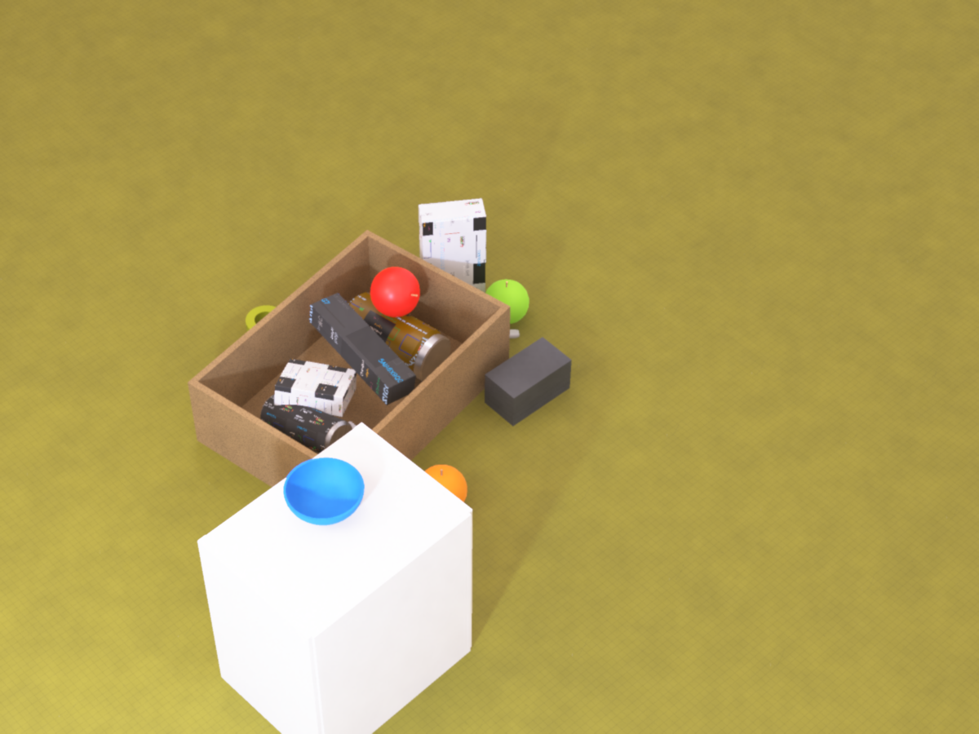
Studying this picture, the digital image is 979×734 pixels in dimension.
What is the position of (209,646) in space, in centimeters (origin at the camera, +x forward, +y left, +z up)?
(229.3, 35.5, -35.4)

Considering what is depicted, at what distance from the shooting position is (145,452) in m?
2.51

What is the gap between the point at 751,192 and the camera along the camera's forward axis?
2.89 m

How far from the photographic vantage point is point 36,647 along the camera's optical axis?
2288 millimetres

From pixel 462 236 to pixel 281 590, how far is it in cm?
75.7

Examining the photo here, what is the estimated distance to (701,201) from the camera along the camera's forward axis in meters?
2.88

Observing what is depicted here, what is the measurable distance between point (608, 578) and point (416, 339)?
0.45m

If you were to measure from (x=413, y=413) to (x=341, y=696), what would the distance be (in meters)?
0.48

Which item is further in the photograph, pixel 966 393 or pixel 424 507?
pixel 966 393

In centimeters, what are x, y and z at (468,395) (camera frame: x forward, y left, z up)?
(256.4, 2.9, -4.1)

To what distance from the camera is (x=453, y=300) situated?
2.60 meters

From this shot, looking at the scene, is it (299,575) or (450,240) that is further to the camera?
(450,240)

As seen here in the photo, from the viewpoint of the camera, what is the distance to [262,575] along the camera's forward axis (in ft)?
6.65

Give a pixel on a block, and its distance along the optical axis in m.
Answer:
[527,381], 2.528 m

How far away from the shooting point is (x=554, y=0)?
323.8 cm

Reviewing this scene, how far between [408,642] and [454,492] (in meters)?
0.30

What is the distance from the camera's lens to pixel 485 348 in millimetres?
2539

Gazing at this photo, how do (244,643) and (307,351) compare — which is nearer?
(244,643)

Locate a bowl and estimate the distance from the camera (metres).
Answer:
(324,491), 2.104 metres
